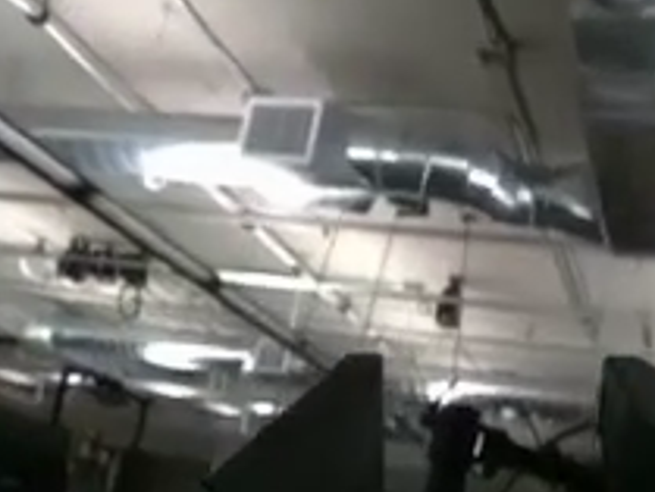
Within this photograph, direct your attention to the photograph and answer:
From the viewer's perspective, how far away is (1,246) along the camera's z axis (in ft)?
18.643

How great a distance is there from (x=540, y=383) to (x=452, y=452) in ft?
14.330

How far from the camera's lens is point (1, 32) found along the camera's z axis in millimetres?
3946

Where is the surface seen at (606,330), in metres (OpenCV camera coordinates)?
(1.477, 0.446, 5.279)

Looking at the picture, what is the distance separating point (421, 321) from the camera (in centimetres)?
551.3

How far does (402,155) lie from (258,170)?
55.5 centimetres

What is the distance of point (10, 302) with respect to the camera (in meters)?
5.704

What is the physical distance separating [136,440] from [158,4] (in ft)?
8.864

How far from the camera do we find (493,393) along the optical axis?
216.79 inches

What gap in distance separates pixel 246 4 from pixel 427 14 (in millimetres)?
638

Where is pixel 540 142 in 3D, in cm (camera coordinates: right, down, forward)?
(82.8, -39.9, 387.0)

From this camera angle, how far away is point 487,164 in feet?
12.293

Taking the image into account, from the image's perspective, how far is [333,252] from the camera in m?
5.194

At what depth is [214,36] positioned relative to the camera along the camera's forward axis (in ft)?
12.088

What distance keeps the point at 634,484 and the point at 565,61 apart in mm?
3440

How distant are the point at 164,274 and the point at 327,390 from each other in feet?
18.258

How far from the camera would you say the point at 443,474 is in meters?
1.250

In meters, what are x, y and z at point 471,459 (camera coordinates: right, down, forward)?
(0.180, 0.263, 1.252)
